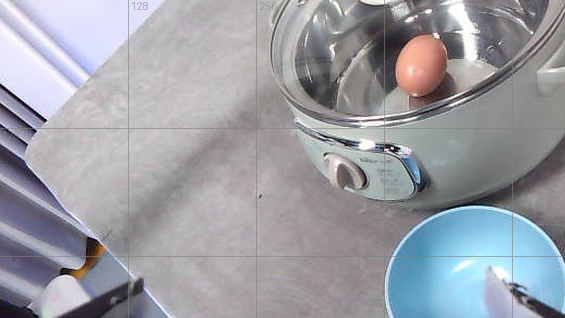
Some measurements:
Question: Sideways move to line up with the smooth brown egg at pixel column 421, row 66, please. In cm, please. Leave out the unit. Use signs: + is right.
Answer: 8.5

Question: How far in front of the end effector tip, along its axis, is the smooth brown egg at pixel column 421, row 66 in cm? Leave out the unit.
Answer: 31.4

